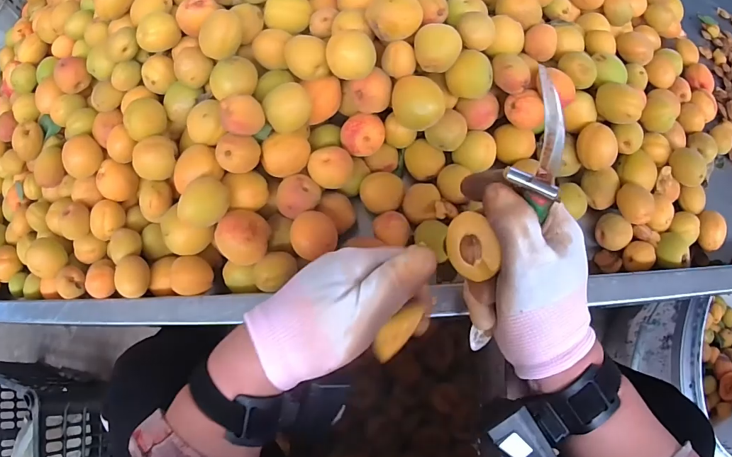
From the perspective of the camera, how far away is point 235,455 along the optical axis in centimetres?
24.7

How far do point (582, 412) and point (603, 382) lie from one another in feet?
0.075

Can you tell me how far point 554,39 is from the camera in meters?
0.366

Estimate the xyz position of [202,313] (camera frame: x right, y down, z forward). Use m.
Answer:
(-0.145, 0.073, 0.363)

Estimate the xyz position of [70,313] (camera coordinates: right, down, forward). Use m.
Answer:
(-0.306, 0.081, 0.371)

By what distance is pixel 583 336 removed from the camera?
0.241 meters

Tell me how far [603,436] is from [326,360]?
0.181 meters

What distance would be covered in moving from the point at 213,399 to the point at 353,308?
10.3 cm

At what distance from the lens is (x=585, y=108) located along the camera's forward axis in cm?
37.1

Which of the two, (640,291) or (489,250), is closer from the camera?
(489,250)

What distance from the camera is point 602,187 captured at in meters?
0.378

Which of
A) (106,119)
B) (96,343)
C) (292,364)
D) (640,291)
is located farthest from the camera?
(96,343)

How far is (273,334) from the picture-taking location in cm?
23.8

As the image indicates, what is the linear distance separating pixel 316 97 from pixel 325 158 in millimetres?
57

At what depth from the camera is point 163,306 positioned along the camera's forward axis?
36.8 cm

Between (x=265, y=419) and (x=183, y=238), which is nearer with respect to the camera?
(x=265, y=419)

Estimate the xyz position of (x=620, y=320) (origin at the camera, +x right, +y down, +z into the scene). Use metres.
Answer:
(0.485, 0.163, 0.716)

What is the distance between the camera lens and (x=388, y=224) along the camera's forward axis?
1.271 ft

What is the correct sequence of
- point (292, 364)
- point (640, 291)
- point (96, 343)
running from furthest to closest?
point (96, 343) → point (640, 291) → point (292, 364)

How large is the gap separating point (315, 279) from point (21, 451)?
70.2 cm

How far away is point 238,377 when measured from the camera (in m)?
0.239

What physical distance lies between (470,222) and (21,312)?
48.0 cm

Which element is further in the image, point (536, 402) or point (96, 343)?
point (96, 343)
